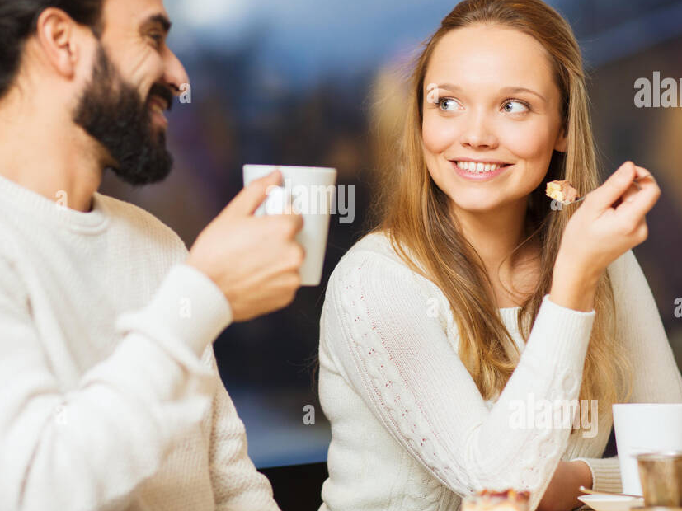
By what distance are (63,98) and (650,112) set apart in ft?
13.2

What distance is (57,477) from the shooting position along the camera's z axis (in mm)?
1006

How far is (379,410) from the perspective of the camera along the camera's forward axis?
166cm

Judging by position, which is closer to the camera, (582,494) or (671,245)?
(582,494)

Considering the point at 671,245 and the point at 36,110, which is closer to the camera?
the point at 36,110

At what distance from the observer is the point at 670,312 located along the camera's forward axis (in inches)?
191

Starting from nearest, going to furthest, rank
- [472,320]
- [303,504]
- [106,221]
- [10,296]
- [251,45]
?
1. [10,296]
2. [106,221]
3. [472,320]
4. [303,504]
5. [251,45]

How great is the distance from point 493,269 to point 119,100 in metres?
0.83

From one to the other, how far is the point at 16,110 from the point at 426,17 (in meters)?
3.71

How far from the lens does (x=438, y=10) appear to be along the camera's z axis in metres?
4.85

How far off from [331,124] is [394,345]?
344 cm

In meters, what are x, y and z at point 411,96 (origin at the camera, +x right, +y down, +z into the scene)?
(0.13, -0.29, 1.99)

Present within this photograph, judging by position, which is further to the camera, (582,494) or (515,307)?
(515,307)

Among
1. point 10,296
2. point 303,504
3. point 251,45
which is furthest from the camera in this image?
point 251,45

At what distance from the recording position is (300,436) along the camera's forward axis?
15.8 ft

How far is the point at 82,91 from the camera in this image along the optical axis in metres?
1.34

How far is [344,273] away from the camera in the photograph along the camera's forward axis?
1760 mm

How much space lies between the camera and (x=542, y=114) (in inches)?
72.6

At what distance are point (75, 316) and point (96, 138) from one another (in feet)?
0.75

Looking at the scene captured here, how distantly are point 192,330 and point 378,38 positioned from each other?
3.90 metres

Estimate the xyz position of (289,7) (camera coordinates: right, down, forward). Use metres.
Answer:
(-0.23, -1.12, 4.82)

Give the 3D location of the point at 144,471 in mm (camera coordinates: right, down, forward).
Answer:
(-191, 211, 1044)

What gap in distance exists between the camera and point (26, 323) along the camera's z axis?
114 cm
